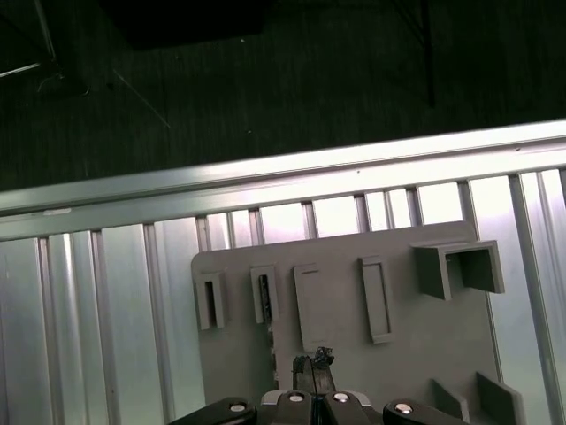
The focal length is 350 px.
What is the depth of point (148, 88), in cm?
108.4
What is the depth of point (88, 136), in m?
1.073
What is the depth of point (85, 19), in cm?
108.9
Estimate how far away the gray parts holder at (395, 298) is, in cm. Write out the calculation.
Actual size ≈ 20.8 cm
Edge pixels: (202, 355), (490, 323)
Size in the image = sqrt((490 - 202)^2 + (355 - 323)^2) = 290 px
Distance from the camera = focal length * actual size / size in the image = 350 * 20.8 / 290 = 25.1 cm
